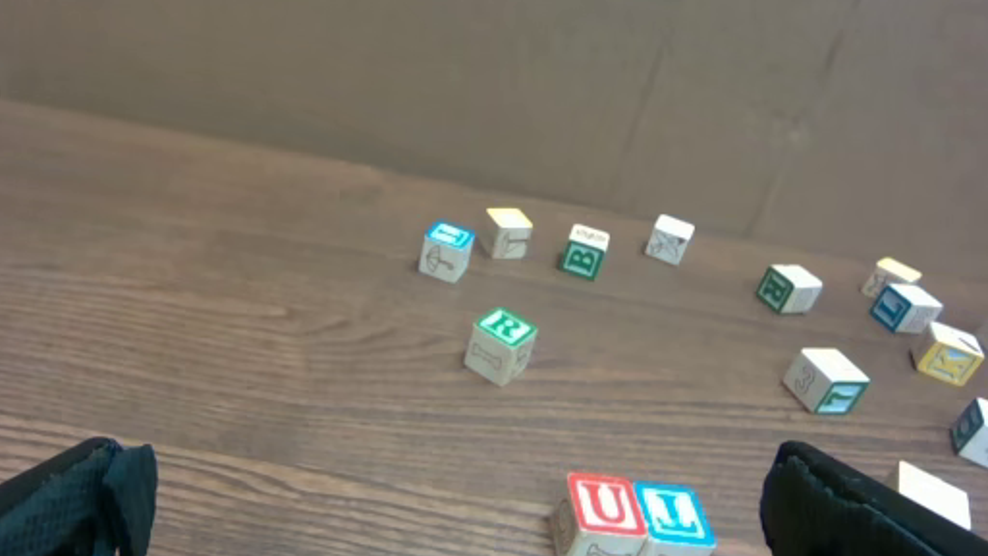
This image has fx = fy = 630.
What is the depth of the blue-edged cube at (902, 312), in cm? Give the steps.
Real size ~ 4.3 cm
Edges: (889, 328), (922, 288)
Apparent size = sqrt((922 - 889)**2 + (328 - 288)**2) = 52 px
Distance = focal length * real size / apparent size = 630 * 4.3 / 52 = 52.1 cm
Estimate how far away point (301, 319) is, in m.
0.39
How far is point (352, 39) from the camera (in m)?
0.57
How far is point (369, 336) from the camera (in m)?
0.39
